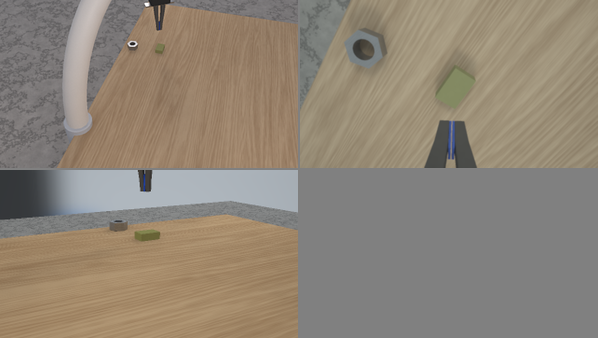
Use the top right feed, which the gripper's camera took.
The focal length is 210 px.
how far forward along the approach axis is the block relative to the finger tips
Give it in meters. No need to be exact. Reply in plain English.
The approach-axis offset between the TCP and the block is 0.09m.
